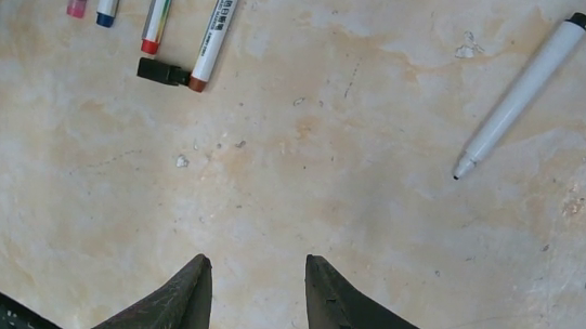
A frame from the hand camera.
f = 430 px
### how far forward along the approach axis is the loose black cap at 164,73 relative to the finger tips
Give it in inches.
5.5 inches

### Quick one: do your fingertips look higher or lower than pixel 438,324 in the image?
higher

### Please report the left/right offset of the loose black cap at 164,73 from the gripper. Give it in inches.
2.3 inches to the left

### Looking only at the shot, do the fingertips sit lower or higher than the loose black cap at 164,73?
lower

